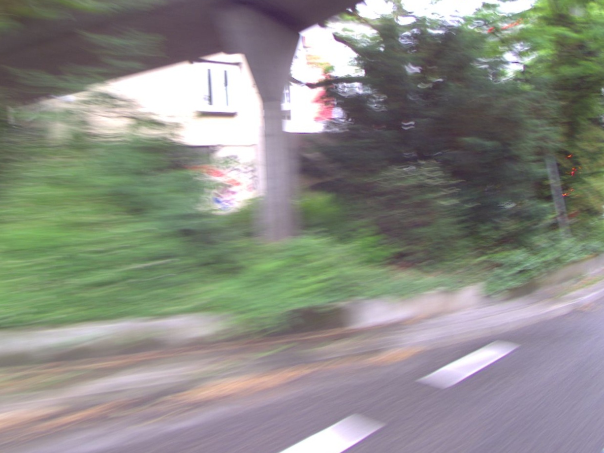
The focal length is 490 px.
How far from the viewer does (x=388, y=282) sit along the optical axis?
20.9 feet

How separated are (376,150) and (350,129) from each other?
859 millimetres

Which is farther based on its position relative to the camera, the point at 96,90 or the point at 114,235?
the point at 96,90

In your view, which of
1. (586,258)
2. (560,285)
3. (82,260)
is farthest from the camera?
(586,258)

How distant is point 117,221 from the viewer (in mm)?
4817

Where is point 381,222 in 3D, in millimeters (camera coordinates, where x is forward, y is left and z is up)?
(8698, -1329, 70)

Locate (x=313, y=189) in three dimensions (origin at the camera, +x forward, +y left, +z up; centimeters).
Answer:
(1033, -21, 75)

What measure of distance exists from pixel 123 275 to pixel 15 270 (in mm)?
957

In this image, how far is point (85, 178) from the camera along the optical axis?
16.0ft

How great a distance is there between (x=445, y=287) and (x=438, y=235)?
1.67 m

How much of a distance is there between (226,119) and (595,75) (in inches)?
455

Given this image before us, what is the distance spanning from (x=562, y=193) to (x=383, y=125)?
4697 millimetres

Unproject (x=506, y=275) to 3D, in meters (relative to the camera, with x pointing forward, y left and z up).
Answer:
(7.96, -3.02, -0.71)

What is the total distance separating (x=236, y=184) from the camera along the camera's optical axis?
18.9 ft

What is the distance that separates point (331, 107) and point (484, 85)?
265cm

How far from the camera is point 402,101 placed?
380 inches

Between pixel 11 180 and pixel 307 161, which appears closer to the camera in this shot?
pixel 11 180

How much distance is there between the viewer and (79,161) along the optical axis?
5641 millimetres

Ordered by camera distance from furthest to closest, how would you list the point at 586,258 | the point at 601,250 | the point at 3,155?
the point at 601,250 > the point at 586,258 > the point at 3,155

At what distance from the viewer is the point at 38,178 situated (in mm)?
5024

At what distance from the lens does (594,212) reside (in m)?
12.8

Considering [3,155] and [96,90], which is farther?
[3,155]

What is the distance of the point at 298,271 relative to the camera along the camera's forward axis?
5527 mm
